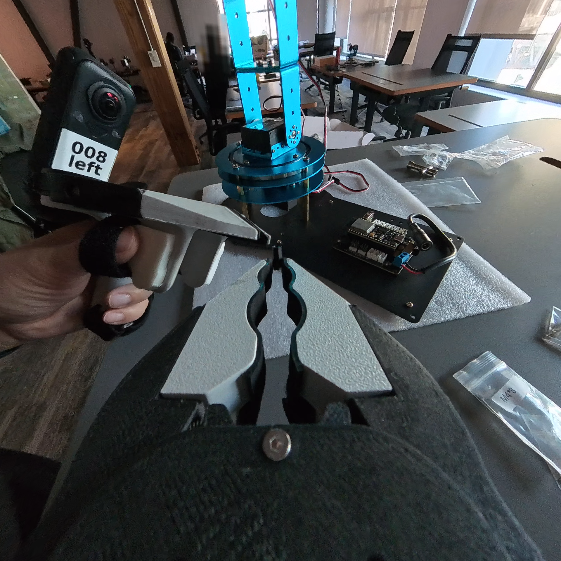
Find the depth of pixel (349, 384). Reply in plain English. The estimated depth of pixel (349, 384) from the camera is 2.6 in.
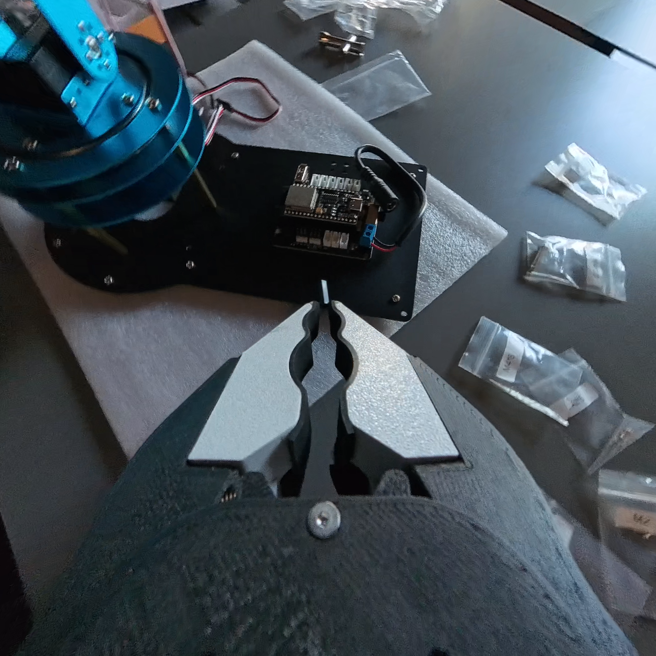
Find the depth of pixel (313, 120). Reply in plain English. The estimated depth of pixel (313, 120) from the camera is 9.3 in.
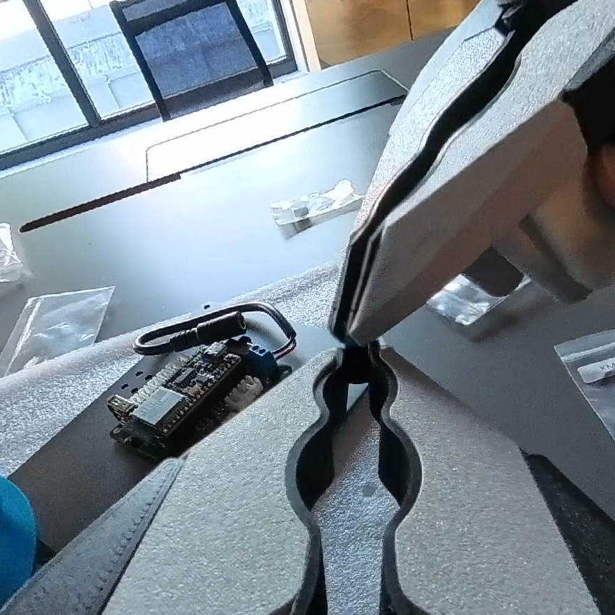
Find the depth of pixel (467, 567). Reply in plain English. The estimated depth of pixel (467, 567) from the camera is 2.7 in.
